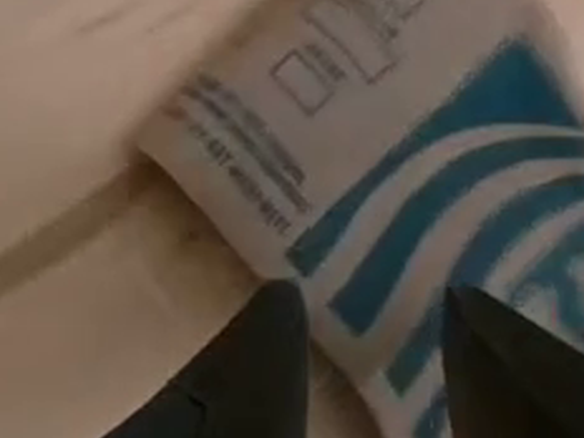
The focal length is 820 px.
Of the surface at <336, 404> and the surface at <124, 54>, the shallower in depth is the surface at <124, 54>.
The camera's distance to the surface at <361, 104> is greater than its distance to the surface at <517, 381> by 37 mm.
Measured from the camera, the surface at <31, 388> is 119 mm away.
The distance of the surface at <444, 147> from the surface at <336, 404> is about 55 mm.
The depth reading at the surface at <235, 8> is 124 mm.
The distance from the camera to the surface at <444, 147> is 120 mm.
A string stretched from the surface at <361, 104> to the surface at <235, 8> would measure 26 mm.
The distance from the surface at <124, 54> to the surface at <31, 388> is 50 mm.
